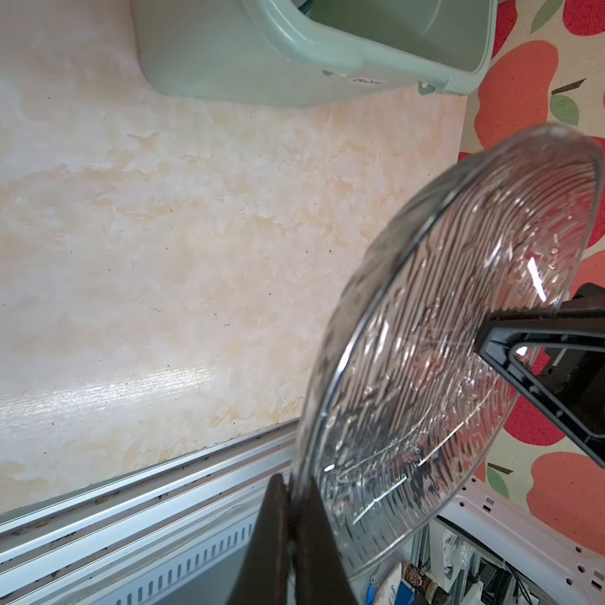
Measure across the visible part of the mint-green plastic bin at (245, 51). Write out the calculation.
Physical size ≈ 28.5 cm
Edges: (139, 53), (490, 53)
Size in pixels = 490 - 139 = 351 px
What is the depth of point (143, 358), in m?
0.327
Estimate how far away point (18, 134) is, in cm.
24.2
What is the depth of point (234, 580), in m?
0.451
